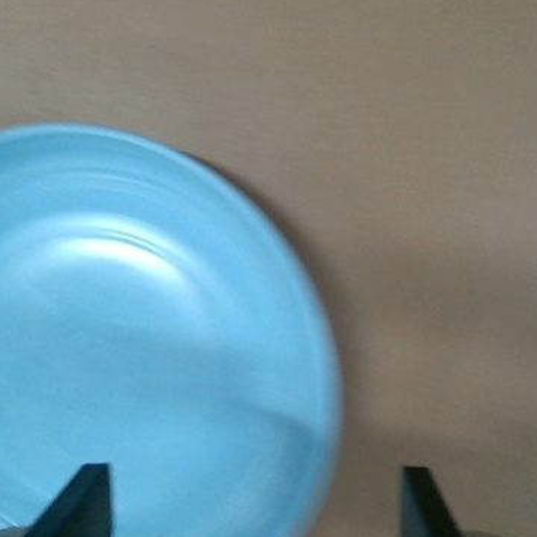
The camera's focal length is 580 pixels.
Q1. does the tool need to go right to center on the blue plate seen at (182, 296)
Answer yes or no.
A1. no

Q2. camera to the blue plate seen at (182, 296) distance pls
I need it in centimeters. A rough figure will do. Just the number.
A2. 22

Q3. in gripper frame, up/down to the blue plate seen at (182, 296) (centimeters)? A rough figure will do. Just the number. Use signs: + is up.
A3. +5

